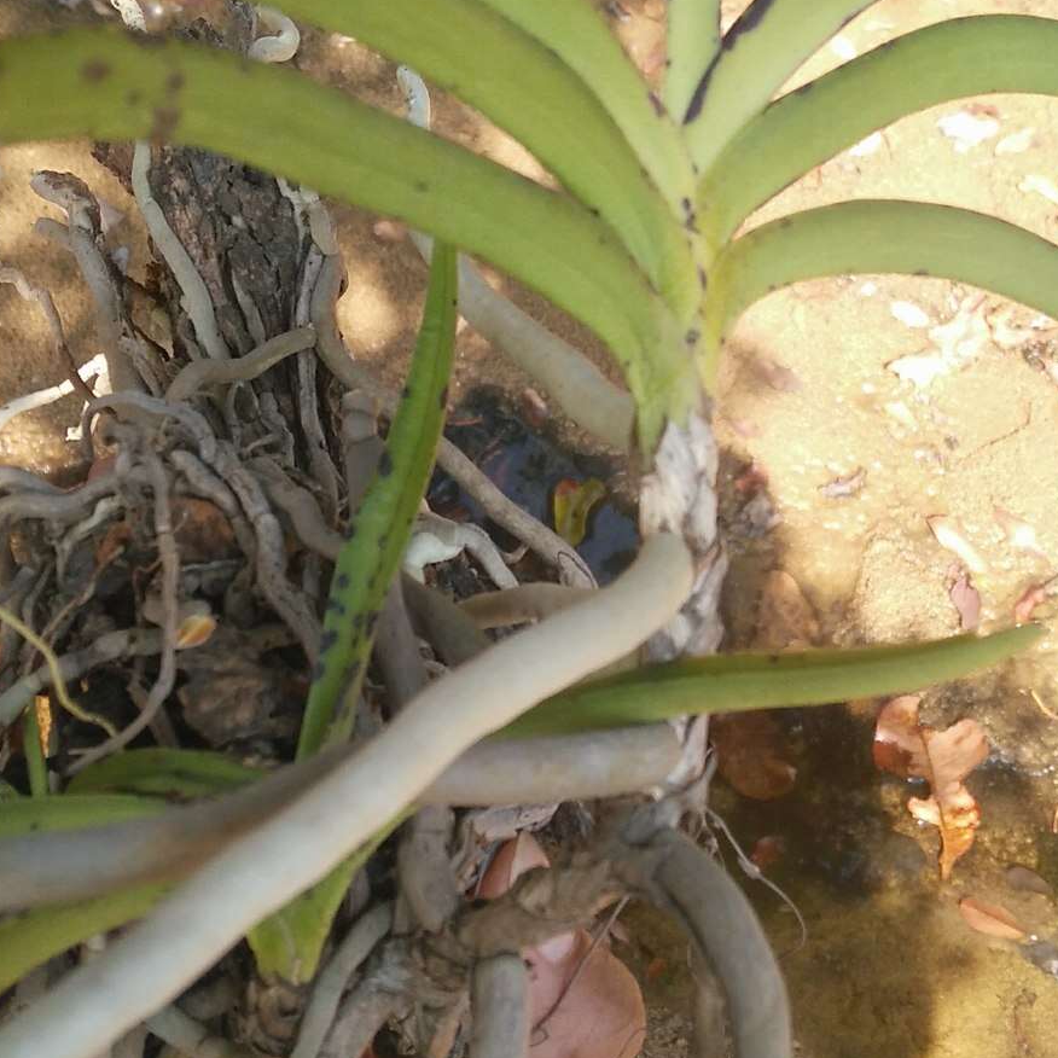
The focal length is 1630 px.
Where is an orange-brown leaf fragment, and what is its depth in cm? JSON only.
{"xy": [937, 772], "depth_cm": 55.1}
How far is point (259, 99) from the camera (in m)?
0.207
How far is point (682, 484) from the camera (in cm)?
24.8
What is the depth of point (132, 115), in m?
0.200
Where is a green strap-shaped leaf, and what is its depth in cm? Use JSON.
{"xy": [360, 606], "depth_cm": 24.6}
